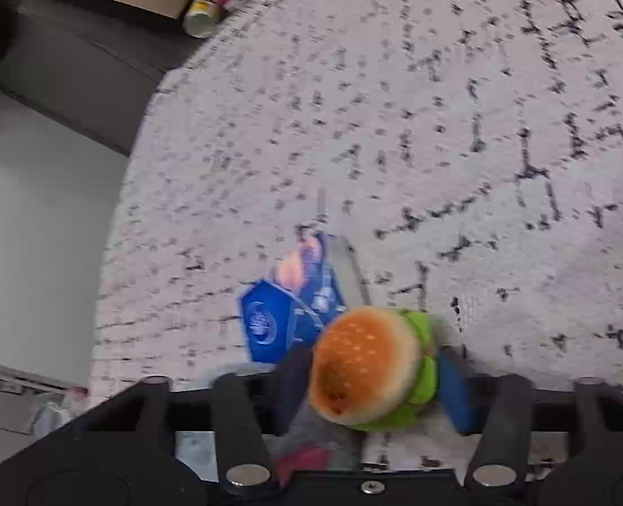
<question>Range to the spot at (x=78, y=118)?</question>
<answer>138.5 centimeters</answer>
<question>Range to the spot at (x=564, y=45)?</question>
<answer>15.1 centimeters</answer>
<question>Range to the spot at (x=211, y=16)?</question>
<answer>66.4 centimeters</answer>
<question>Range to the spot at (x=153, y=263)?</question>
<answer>40.8 centimeters</answer>
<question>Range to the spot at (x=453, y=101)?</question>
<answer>19.0 centimeters</answer>
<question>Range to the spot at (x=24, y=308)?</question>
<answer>115.4 centimeters</answer>
